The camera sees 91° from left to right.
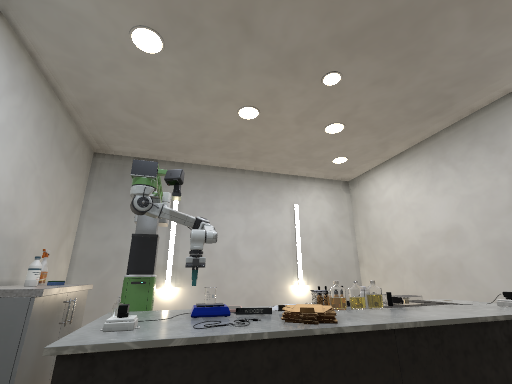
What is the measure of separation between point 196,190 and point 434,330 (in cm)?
308.1

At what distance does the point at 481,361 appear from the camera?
1.04m

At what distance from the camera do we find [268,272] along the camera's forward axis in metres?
3.55

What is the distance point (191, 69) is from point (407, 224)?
3056mm

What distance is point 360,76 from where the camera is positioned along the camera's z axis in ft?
6.91

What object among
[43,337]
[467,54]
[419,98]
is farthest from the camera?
[419,98]

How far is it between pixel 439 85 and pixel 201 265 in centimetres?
247.2

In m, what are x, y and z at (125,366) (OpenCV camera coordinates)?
(-0.361, 0.482, 0.699)

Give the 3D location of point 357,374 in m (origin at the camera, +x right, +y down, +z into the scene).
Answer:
(0.351, 0.632, 0.875)

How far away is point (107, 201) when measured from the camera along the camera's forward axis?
3.23 m

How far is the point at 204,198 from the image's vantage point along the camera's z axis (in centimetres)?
360.4

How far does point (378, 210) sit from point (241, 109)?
8.304ft

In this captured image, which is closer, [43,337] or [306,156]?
[43,337]

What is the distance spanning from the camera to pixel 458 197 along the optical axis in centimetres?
265.1

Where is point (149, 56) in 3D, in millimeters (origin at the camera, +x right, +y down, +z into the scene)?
(-801, -1020, 1903)

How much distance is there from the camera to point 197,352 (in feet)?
2.49

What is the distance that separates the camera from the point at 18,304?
1304 mm

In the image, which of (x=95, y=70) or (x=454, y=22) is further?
(x=95, y=70)

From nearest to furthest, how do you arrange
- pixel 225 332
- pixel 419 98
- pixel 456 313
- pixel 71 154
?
pixel 225 332, pixel 456 313, pixel 419 98, pixel 71 154

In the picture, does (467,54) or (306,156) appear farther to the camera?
(306,156)

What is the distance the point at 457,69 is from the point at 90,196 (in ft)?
13.19

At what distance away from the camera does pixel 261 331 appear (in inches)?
31.78

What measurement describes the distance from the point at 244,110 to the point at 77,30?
1.39m
